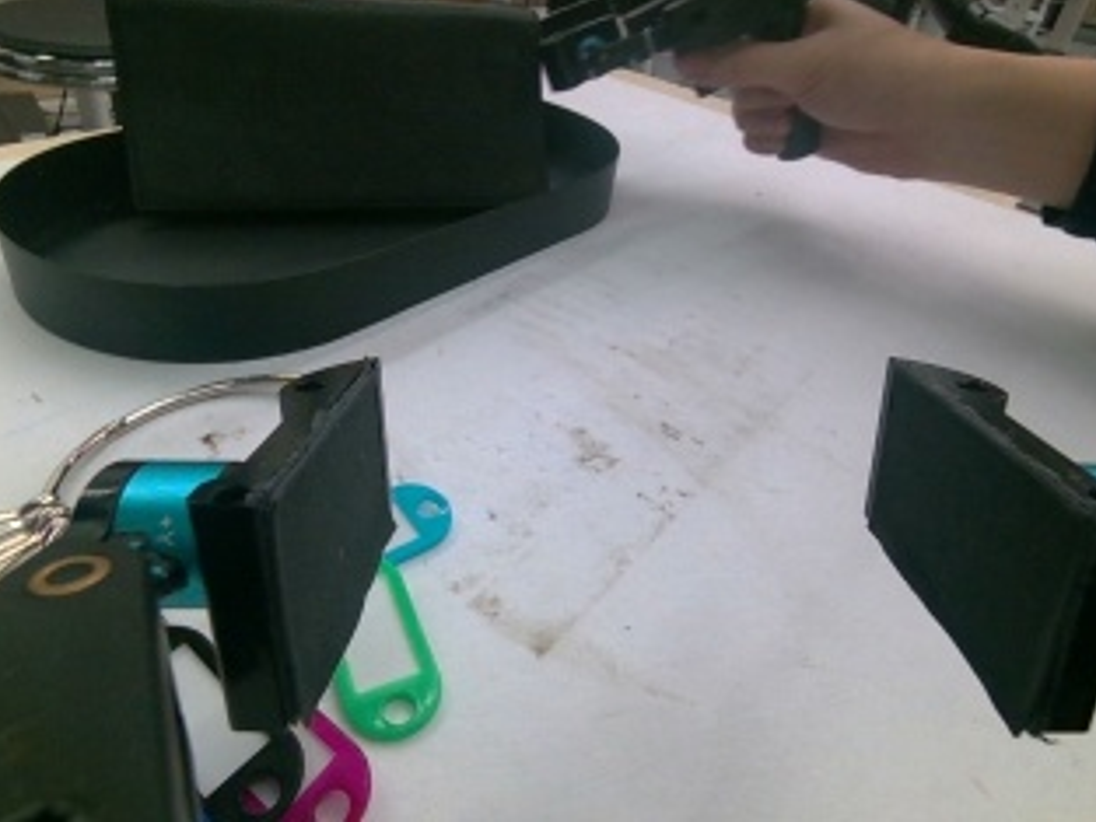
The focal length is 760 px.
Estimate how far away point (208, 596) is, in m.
0.073
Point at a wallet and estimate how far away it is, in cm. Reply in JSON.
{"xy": [309, 103], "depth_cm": 33.8}
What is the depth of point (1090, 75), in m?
0.316
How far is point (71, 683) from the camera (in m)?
0.052
